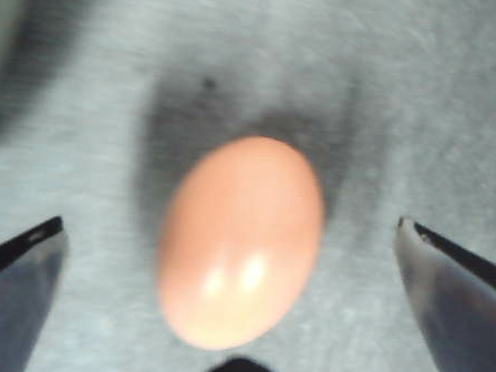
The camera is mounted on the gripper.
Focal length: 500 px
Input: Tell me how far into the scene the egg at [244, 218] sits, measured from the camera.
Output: 132 mm
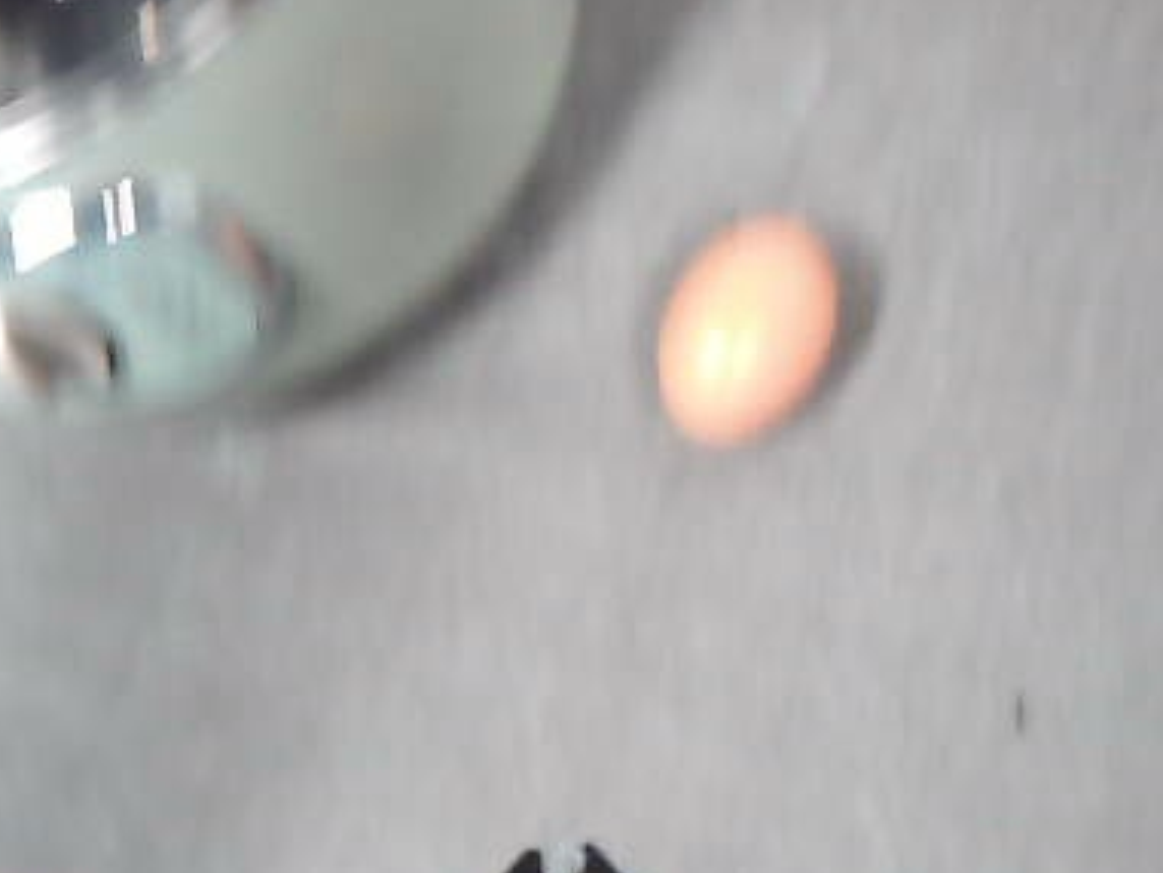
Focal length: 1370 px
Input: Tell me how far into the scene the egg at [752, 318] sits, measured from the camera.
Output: 353 mm
